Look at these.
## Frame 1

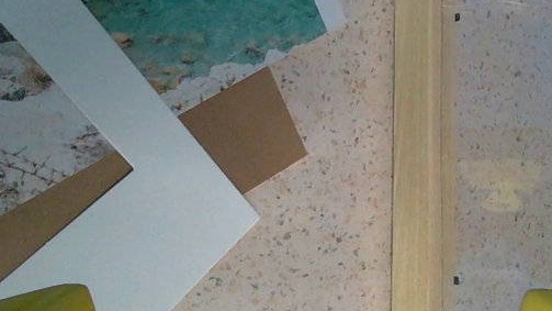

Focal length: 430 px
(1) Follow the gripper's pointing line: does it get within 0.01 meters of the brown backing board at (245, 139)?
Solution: No
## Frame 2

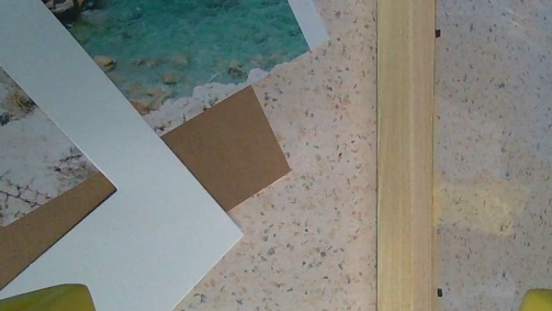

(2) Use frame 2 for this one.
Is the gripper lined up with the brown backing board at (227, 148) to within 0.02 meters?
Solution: No
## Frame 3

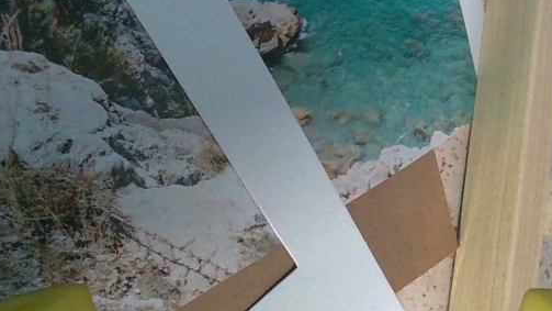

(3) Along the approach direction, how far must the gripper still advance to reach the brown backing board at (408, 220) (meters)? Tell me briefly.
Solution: 0.07 meters from the fingertips.
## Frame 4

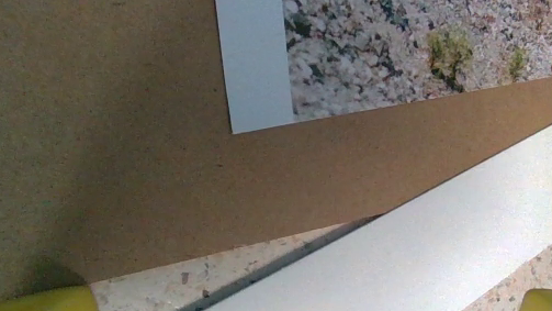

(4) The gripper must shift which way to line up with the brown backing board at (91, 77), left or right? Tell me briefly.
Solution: Left for the brown backing board at (91, 77).
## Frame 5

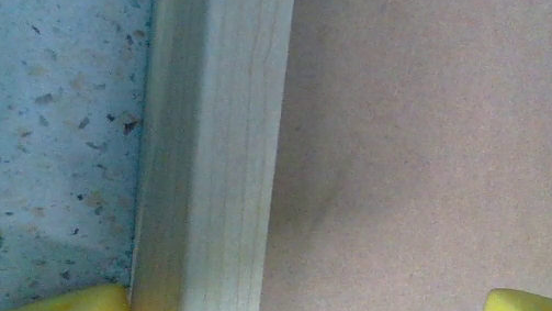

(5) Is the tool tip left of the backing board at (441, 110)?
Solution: Yes
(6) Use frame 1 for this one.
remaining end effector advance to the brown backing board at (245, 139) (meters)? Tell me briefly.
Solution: 0.10 meters forward.
